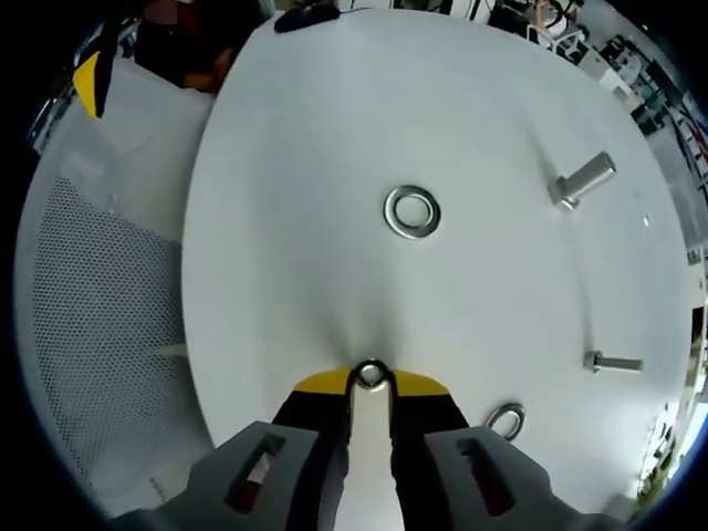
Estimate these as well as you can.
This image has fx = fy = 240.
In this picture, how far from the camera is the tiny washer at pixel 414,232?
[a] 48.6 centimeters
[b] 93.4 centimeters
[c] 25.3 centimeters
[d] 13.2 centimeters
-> d
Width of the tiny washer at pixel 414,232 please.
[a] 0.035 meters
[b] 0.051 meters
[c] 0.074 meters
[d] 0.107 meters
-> a
